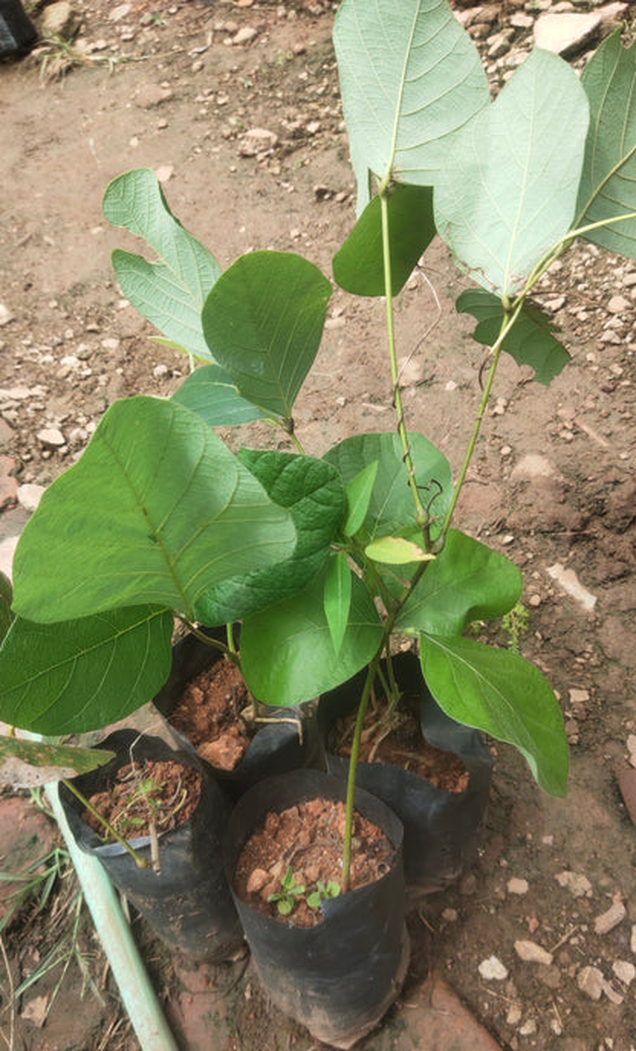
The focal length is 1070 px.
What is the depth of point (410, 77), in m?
0.51
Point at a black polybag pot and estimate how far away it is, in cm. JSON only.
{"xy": [346, 935], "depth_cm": 59.9}
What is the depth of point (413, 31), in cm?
50.1
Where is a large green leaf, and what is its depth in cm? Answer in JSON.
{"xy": [146, 520], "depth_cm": 43.0}
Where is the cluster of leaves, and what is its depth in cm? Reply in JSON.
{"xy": [300, 894], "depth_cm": 61.8}
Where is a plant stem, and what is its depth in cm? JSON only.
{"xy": [395, 376], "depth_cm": 50.1}
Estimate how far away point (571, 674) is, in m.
0.81
